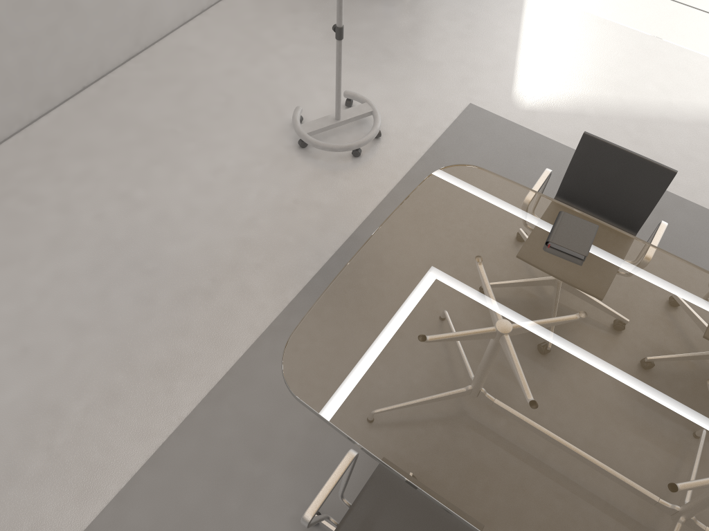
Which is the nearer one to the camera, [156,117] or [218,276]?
[218,276]

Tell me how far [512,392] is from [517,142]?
2200 mm

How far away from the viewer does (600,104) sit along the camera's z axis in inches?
161

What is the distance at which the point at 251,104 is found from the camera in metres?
3.96

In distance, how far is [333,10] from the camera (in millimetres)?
4628

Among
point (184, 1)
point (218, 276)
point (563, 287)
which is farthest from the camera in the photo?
point (184, 1)

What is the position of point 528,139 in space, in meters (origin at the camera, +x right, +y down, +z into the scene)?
(1.09, -0.79, 3.85)

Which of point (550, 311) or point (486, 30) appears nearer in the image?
point (550, 311)

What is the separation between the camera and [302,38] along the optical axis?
173 inches

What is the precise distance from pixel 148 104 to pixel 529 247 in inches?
106

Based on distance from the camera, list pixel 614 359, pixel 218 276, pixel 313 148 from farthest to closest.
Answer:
1. pixel 313 148
2. pixel 218 276
3. pixel 614 359

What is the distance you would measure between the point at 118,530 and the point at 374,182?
7.20 ft

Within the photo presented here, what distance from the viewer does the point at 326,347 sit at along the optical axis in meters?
2.13

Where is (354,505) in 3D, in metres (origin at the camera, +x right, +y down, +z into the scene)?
(0.00, 0.83, 2.11)

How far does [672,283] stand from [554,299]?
1.57 feet

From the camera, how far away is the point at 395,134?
3.84 meters

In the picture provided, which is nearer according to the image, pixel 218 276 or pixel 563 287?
pixel 563 287

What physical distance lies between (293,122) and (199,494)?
2.19 metres

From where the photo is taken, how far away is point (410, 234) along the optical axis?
2440mm

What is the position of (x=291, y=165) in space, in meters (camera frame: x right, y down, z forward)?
(-0.38, -0.60, 3.65)

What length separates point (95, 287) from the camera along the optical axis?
10.2ft

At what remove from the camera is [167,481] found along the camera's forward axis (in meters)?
2.55

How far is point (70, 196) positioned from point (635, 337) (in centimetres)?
296
